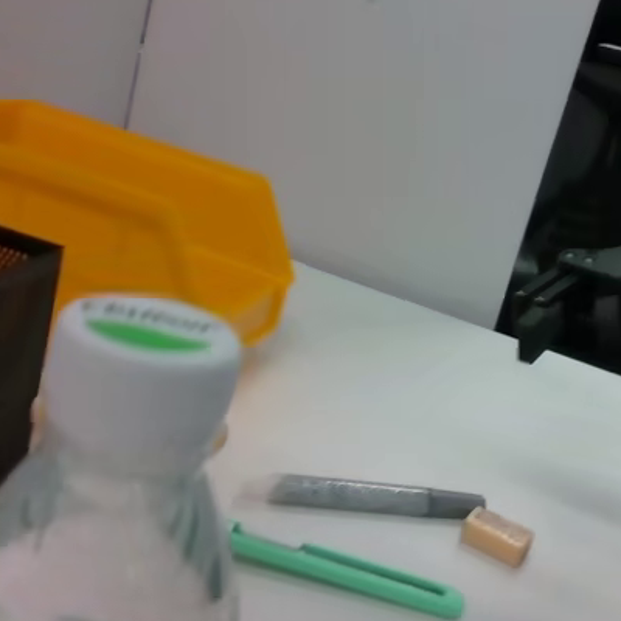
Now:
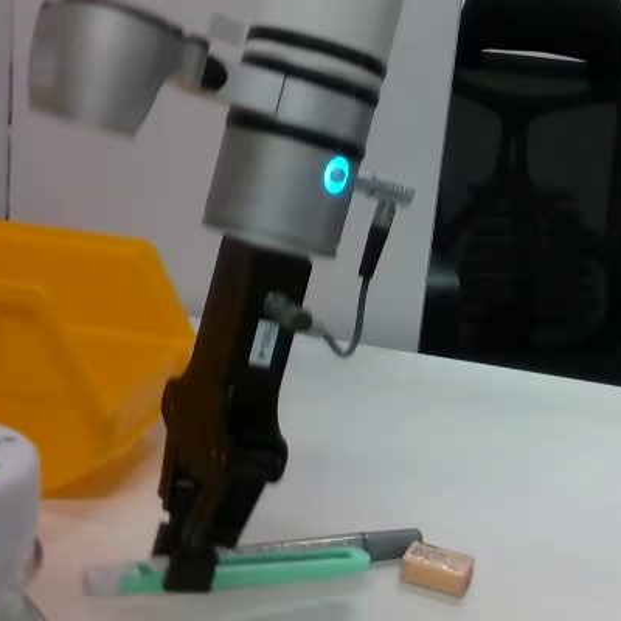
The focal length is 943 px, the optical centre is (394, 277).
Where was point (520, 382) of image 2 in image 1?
[593, 378]
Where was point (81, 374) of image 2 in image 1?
[191, 292]
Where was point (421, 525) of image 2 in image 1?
[485, 494]
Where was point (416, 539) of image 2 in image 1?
[480, 505]
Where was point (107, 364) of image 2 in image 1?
[208, 287]
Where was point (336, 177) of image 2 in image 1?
moved
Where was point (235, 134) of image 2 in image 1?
moved
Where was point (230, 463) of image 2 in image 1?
moved
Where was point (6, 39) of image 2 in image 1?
out of view
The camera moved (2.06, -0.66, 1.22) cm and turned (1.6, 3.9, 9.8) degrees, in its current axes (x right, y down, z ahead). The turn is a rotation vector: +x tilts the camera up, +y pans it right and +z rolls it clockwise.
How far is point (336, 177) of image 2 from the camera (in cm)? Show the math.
In image 1: it moved, so can't triangulate
Depth ≈ 37.0 cm
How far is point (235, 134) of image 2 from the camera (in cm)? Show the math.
In image 1: it moved, so can't triangulate
Depth ≈ 36.7 cm
